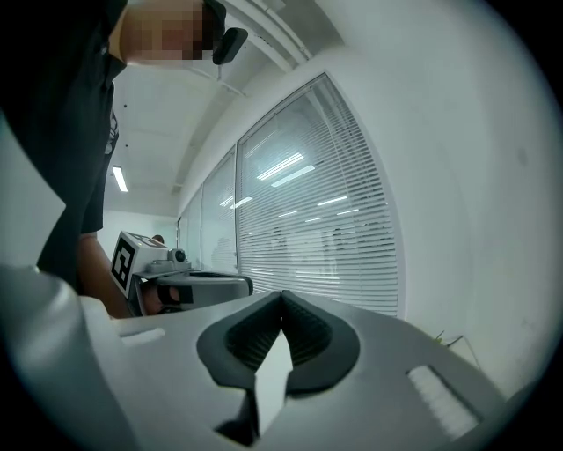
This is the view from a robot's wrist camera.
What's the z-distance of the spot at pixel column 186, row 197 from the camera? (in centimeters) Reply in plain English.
The range from the camera to the spot at pixel column 186, row 197 is 304 cm.

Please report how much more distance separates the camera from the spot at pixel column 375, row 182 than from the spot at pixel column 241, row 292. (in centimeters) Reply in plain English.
The depth offset of the spot at pixel column 375, row 182 relative to the spot at pixel column 241, row 292 is 40 cm.

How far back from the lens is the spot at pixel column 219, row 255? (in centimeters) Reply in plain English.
The camera's distance to the spot at pixel column 219, row 255 comes out to 143 cm.

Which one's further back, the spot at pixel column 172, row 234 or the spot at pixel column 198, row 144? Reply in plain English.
Given the spot at pixel column 172, row 234 and the spot at pixel column 198, row 144, the farther one from the lens is the spot at pixel column 172, row 234.

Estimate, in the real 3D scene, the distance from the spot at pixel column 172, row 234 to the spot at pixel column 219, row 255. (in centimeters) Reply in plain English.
In the real scene, the spot at pixel column 172, row 234 and the spot at pixel column 219, row 255 are separated by 363 cm, point to point.

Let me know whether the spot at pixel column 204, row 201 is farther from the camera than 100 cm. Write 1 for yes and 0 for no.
1

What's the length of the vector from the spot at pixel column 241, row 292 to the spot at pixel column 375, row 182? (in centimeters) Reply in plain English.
The straight-line distance between the spot at pixel column 241, row 292 and the spot at pixel column 375, row 182 is 68 cm.

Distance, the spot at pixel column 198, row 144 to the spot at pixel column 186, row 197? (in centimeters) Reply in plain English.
The 3D distance between the spot at pixel column 198, row 144 and the spot at pixel column 186, row 197 comes to 139 cm.

